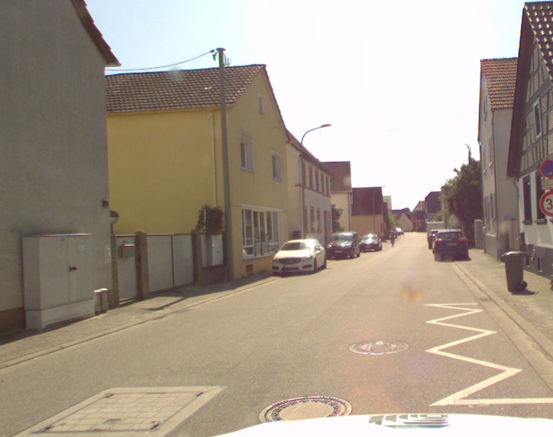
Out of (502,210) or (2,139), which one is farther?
(502,210)

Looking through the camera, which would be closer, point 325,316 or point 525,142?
point 325,316

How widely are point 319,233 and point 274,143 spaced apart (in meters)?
11.1

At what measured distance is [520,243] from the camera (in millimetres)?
15652

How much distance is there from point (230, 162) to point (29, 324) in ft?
35.3

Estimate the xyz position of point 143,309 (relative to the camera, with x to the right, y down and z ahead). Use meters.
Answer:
(-2.91, 2.12, 12.59)

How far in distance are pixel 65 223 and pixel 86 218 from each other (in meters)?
0.65

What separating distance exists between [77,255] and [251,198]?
11106 mm

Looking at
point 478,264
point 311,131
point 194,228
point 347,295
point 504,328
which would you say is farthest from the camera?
point 311,131

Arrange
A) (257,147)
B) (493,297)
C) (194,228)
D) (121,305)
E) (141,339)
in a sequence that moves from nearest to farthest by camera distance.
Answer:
(141,339), (493,297), (121,305), (194,228), (257,147)

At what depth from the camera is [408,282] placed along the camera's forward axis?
46.6 feet

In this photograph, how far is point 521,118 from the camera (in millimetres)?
14700

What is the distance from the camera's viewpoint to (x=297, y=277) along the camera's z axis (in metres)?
19.3

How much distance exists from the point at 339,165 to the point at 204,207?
4443 cm

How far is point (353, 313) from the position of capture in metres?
9.12

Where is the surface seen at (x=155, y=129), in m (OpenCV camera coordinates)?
(-4.35, -3.39, 20.91)

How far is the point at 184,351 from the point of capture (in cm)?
736

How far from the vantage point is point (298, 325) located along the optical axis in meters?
8.37

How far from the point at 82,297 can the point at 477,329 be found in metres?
8.27

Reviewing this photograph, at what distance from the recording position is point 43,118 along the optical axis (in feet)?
37.3

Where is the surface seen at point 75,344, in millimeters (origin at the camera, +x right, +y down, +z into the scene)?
(-3044, 2015, 8902)

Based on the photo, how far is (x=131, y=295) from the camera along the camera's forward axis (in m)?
14.0

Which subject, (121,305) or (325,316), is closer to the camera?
(325,316)
